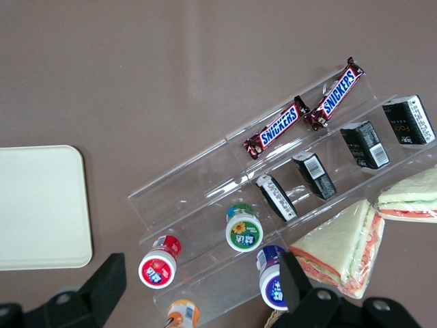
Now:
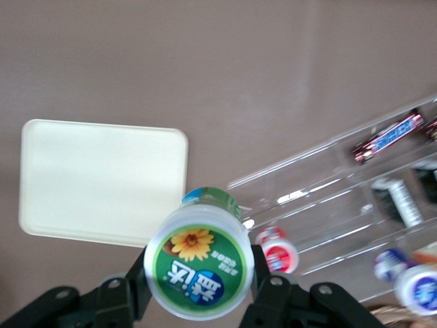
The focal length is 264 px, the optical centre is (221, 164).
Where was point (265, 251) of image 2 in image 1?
[142, 265]
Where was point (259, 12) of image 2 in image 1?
[134, 11]
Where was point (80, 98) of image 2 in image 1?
out of view
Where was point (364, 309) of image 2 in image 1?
on the gripper
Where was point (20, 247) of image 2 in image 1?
out of view
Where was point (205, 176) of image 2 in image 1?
[106, 188]
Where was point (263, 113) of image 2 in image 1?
[155, 117]
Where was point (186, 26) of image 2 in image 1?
[61, 34]
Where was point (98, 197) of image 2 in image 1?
[1, 223]
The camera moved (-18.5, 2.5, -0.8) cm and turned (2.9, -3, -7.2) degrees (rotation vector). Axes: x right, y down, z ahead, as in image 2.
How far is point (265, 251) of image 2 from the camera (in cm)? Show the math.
Same point in image 1: (142, 265)
Lens distortion: small
Without the rotation = (142, 265) rotated by (-2.9, 3, 7.2) degrees = (143, 269)
Disparity in x = 143 - 265 = -122 px
Pixels from centre = 143 - 221 = -78 px
Depth = (focal length * move right - pixels from centre * move ahead) / disparity = (264 * (-18.5) - (-78) * (-0.8)) / (-122) = (-4884 - 62.4) / (-122) = -4946.4 / (-122) = 40.5 cm
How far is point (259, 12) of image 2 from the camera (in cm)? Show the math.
Same point in image 1: (134, 11)
Lens distortion: small
Without the rotation = (134, 11) rotated by (-2.9, 3, 7.2) degrees = (169, 22)
Disparity in x = 169 - 259 = -90 px
Pixels from centre = 169 - 221 = -52 px
Depth = (focal length * move right - pixels from centre * move ahead) / disparity = (264 * (-18.5) - (-52) * (-0.8)) / (-90) = (-4884 - 41.6) / (-90) = -4925.6 / (-90) = 54.7 cm
